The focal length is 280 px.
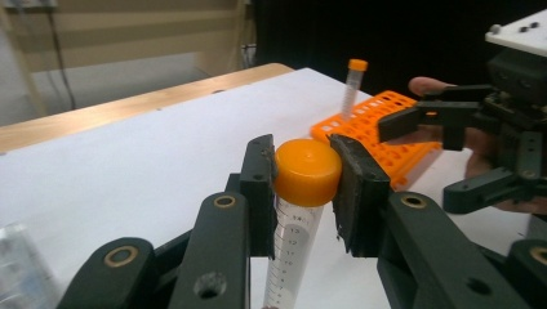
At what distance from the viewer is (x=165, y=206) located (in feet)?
0.988

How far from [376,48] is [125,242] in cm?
127.8

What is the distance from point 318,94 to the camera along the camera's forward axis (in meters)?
0.581

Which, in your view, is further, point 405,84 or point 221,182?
point 405,84

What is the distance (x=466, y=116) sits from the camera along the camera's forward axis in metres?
0.229

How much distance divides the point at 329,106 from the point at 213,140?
0.249 metres

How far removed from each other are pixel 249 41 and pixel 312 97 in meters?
1.502

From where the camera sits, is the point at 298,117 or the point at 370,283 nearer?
the point at 370,283

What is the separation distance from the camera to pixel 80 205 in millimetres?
287

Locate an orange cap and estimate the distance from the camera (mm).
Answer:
(307, 170), 95 mm

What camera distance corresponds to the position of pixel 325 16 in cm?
131.1

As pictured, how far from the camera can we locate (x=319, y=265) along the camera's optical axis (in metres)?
0.269

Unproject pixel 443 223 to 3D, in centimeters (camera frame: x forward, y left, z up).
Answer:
(6.4, -3.9, -1.6)

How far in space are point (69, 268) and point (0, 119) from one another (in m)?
1.834

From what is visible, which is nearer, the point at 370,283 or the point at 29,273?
the point at 29,273

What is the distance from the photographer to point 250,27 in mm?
1850

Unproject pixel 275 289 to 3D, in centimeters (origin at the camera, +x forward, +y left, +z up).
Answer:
(14.6, -0.1, -7.0)

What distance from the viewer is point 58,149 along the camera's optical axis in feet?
1.148
